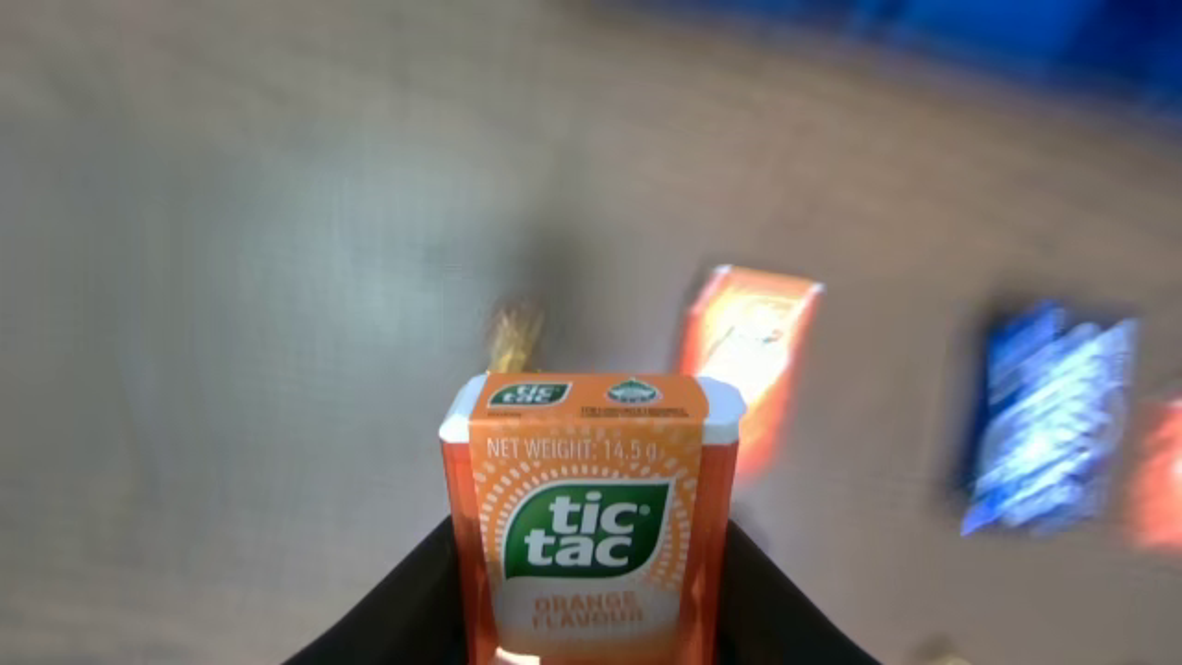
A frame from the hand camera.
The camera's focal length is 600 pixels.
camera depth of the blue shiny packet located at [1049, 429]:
21.6 centimeters
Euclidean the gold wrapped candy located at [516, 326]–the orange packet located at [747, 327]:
7.7 centimeters
